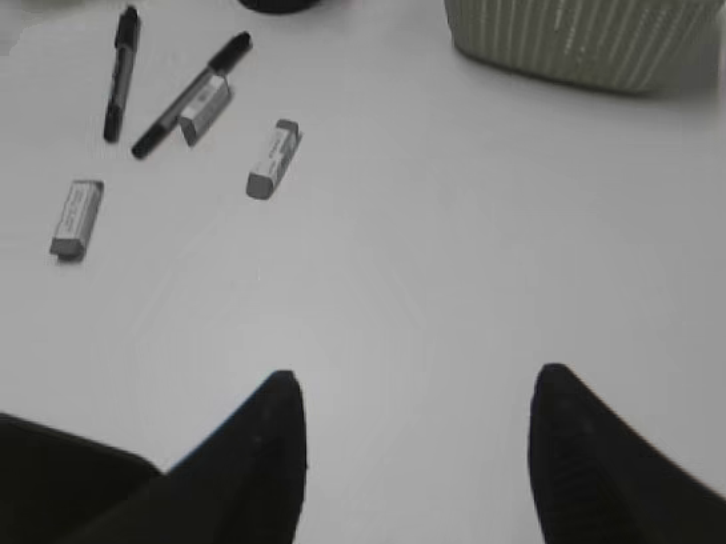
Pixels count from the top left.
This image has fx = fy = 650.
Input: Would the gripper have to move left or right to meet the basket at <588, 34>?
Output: right
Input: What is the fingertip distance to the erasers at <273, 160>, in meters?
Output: 0.326 meters
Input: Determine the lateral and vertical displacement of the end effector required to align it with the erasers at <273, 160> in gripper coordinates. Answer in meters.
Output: left by 0.088 meters; down by 0.028 meters
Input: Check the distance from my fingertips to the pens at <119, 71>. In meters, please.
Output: 0.433 meters
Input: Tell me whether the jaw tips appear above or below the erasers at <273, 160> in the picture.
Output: below
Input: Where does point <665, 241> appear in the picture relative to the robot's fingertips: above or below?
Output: above
